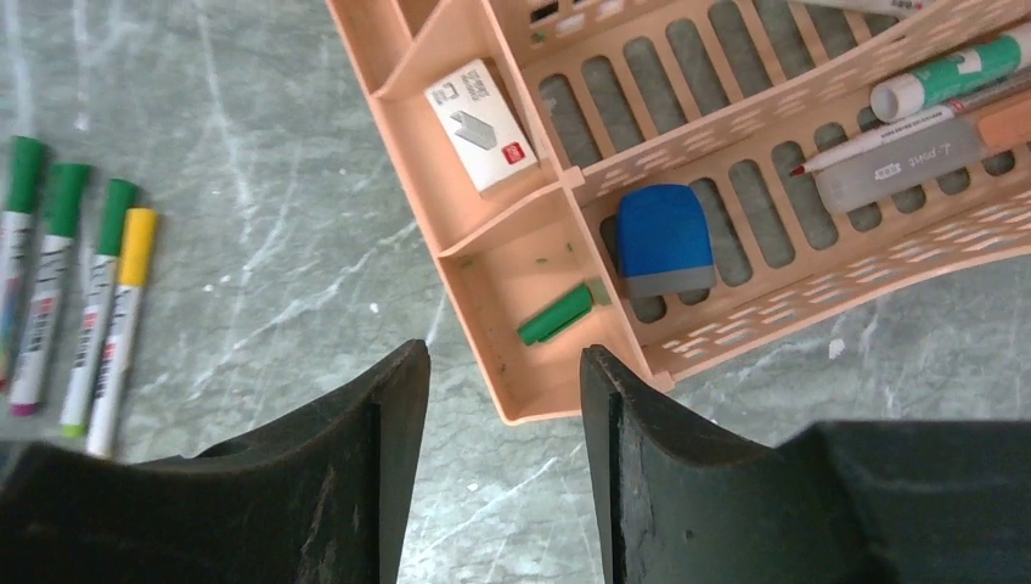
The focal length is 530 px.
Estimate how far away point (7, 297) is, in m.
0.284
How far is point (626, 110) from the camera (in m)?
0.276
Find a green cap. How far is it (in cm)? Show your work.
Location: (119, 187)
Edge pixels: (109, 256), (123, 181)
Size in pixels = sqrt((123 - 109)^2 + (256 - 181)^2) = 76 px
Actual size ≈ 4.1 cm
Distance from the camera = focal length * actual size / size in pixels = 530 * 4.1 / 76 = 28.6 cm
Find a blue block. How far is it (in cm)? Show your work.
Location: (664, 243)
Edge pixels: (653, 185), (671, 293)
Size in pixels = sqrt((671 - 653)^2 + (293 - 185)^2) = 109 px
Actual size ≈ 5.2 cm
Distance from the camera = focal length * actual size / size in pixels = 530 * 5.2 / 109 = 25.3 cm
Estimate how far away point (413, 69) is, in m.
0.229
